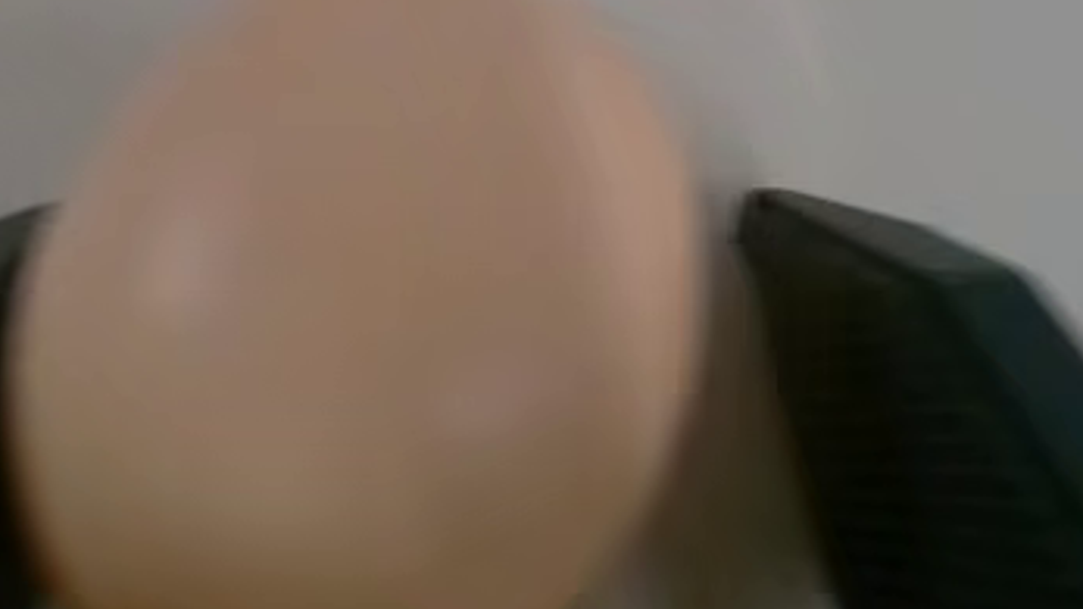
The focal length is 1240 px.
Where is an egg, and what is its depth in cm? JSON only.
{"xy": [360, 301], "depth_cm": 6.9}
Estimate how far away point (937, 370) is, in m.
0.073
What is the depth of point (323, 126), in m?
0.074
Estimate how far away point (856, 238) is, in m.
0.083
